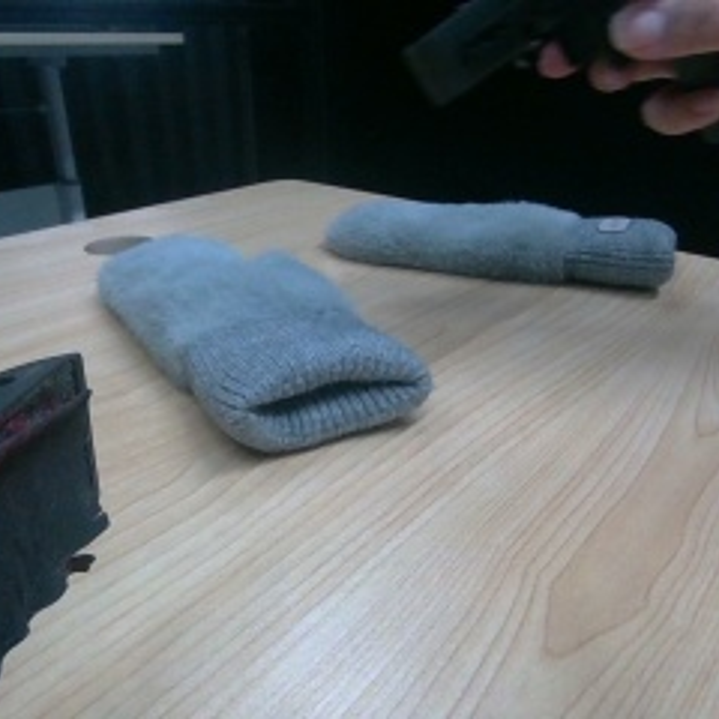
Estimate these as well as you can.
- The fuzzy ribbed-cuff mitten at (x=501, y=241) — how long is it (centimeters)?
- 20.8 centimeters
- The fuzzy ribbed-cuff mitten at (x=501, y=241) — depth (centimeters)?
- 39.8 centimeters
